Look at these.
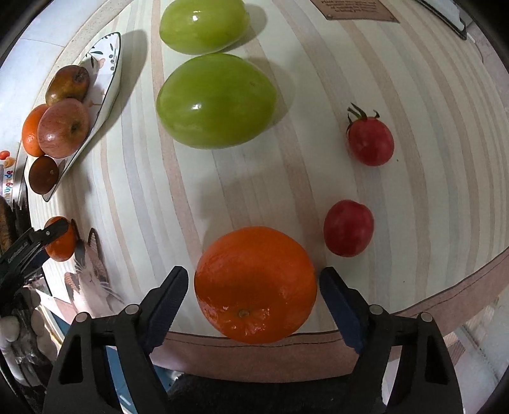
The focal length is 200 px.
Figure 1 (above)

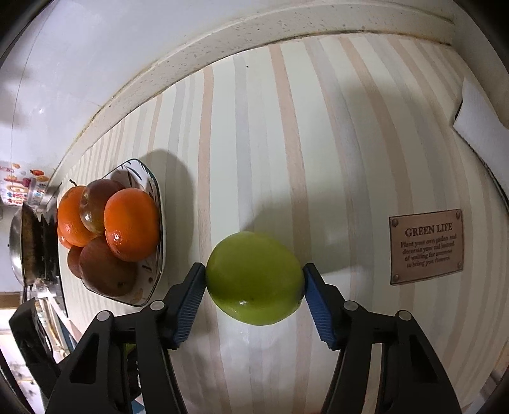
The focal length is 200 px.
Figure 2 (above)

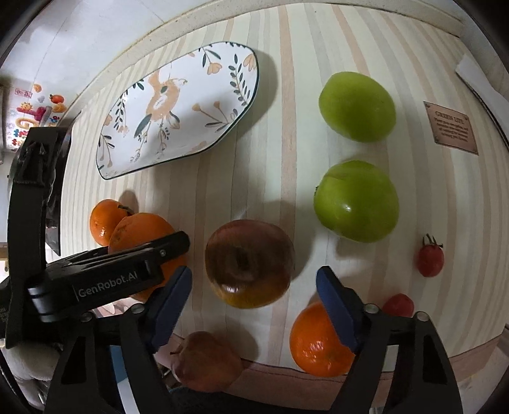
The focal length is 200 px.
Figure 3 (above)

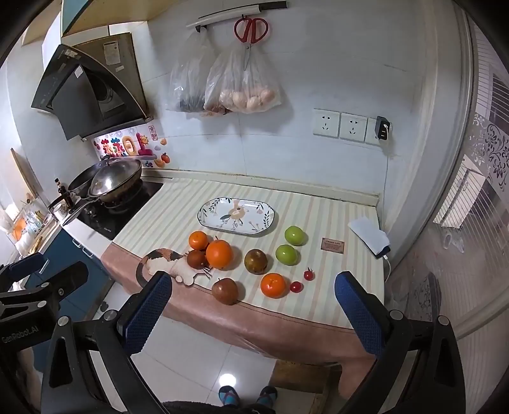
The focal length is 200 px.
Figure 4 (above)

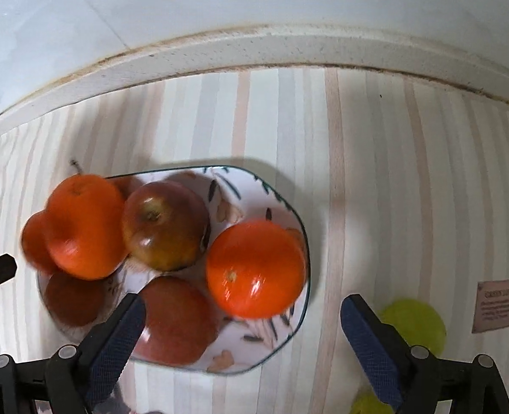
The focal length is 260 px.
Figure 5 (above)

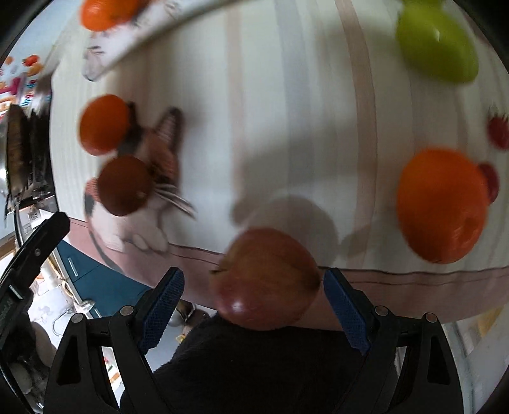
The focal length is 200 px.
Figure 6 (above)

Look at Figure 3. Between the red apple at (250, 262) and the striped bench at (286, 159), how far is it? approx. 9.2 cm
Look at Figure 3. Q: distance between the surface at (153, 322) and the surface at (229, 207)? approx. 12.1 cm
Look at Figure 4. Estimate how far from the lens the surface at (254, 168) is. approx. 79.1 cm
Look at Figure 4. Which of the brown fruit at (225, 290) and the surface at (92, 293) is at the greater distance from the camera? the surface at (92, 293)
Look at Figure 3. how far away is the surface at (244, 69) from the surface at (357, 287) approx. 22.1 cm
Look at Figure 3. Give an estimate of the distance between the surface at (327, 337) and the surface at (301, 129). approx. 15.8 cm
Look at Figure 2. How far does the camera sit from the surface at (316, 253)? approx. 13.1 cm
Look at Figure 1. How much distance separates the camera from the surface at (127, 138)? approx. 14.1 cm
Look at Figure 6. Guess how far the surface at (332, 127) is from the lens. approx. 11.6 cm
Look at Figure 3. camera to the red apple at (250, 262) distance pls approx. 10.8 cm
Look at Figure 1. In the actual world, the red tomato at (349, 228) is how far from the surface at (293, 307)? approx. 4.9 cm
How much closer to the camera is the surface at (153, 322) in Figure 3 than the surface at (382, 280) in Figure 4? 39.9 cm
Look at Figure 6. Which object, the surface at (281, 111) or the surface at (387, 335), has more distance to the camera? the surface at (281, 111)
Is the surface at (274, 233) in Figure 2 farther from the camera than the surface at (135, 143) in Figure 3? nope
